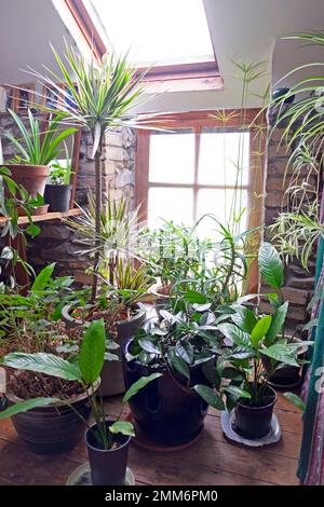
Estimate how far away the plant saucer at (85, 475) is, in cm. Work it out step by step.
Opposite edges: (67, 476), (134, 476)
Real size ≈ 20.2 cm
Apparent size = 134 − 67 = 67 px
Focal length ≈ 400 px
Distance = focal length × real size / apparent size = 400 × 20.2 / 67 = 120.6 cm
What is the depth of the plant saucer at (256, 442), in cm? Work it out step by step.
Opposite edges: (220, 428), (281, 431)
Real size ≈ 22.0 cm
Apparent size = √((281 − 220)² + (431 − 428)²) = 61 px
Distance = focal length × real size / apparent size = 400 × 22.0 / 61 = 144.3 cm
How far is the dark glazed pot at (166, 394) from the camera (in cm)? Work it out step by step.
Opposite edges: (129, 339), (188, 442)
Real size ≈ 39.9 cm
Apparent size = √((188 − 129)² + (442 − 339)²) = 119 px
Distance = focal length × real size / apparent size = 400 × 39.9 / 119 = 134.1 cm
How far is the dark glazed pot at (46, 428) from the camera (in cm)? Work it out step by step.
Opposite edges: (14, 430), (90, 408)
Real size ≈ 25.8 cm
Apparent size = √((90 − 14)² + (430 − 408)²) = 79 px
Distance = focal length × real size / apparent size = 400 × 25.8 / 79 = 130.6 cm
